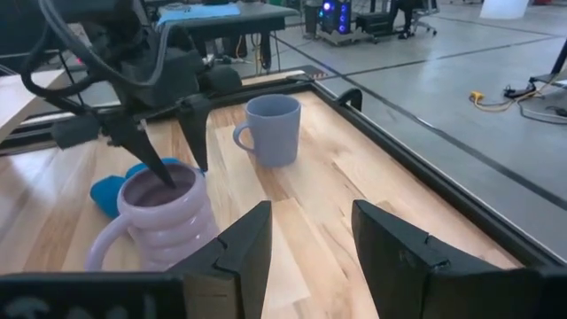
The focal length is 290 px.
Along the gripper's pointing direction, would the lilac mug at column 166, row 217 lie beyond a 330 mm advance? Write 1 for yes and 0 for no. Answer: 0
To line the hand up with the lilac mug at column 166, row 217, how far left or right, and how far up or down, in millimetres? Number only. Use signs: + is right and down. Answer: [-120, 86]
